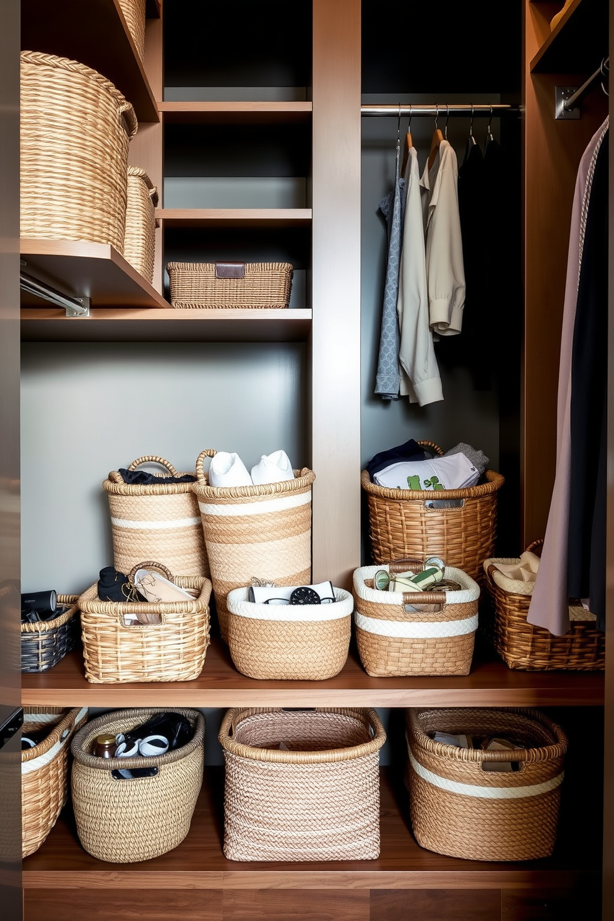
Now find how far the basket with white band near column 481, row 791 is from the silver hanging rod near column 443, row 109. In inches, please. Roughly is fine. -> about 74 in
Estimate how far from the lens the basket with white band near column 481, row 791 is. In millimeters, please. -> about 2208 mm
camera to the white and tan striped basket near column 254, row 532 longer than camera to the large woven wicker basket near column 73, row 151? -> yes
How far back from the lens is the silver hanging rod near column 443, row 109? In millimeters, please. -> about 2642 mm
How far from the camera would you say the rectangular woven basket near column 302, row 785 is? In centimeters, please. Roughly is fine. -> about 221 cm
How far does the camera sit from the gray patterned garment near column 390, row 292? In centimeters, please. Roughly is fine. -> about 263 cm
